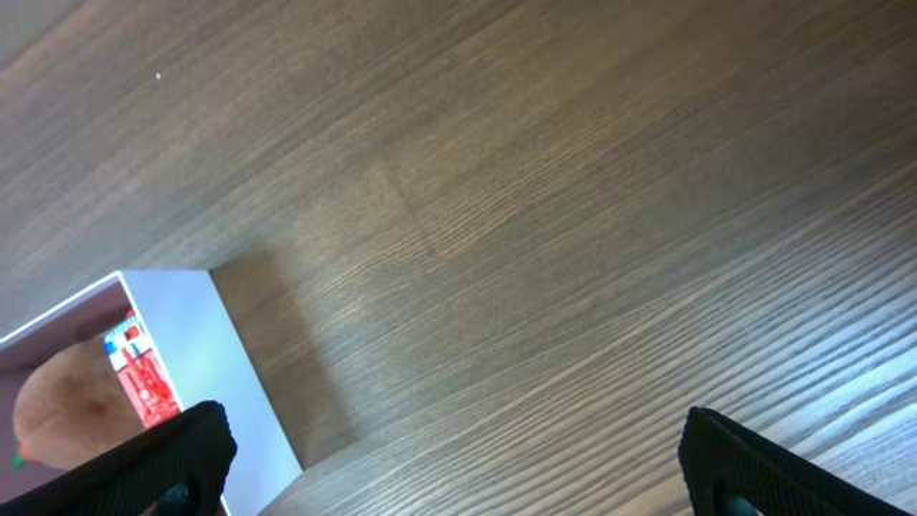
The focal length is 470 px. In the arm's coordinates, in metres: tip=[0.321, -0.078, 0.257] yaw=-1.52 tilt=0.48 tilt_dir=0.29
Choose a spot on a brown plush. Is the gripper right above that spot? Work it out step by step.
Brown plush: pixel (75, 416)
Going straight down, the gripper lands at: (497, 315)
Error right in the picture ≈ -0.296 m
Error up in the picture ≈ -0.072 m
Picture right, in the arm's axes = (cos(yaw), sin(yaw)) = (cos(-1.52), sin(-1.52)) = (0.051, -0.999)
Picture up, in the arm's axes = (-sin(yaw), cos(yaw)) = (0.999, 0.051)
Move = error right × picture right + error up × picture up = -0.296 × (0.051, -0.999) + (-0.072) × (0.999, 0.051) = (-0.087, 0.292) m
New position = tip + move = (0.321, -0.078) + (-0.087, 0.292) = (0.234, 0.214) m
Length of the move = √((-0.087)² + 0.292²) = 0.305 m
Lined up (within 0.02 m)? 0.305 ≥ 0.02, so no
